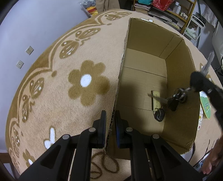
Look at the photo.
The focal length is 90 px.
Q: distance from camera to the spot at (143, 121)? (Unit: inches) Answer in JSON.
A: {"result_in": 7.0}
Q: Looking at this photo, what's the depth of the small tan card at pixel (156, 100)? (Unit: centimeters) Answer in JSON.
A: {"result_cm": 18.8}
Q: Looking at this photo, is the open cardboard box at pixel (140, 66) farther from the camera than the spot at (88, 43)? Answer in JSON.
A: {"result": false}
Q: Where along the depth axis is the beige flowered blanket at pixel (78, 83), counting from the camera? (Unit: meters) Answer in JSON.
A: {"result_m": 0.212}
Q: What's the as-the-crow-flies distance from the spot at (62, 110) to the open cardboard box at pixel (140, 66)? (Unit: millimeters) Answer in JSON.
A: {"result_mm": 236}
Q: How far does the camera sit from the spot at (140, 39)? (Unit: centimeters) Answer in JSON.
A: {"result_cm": 18.2}
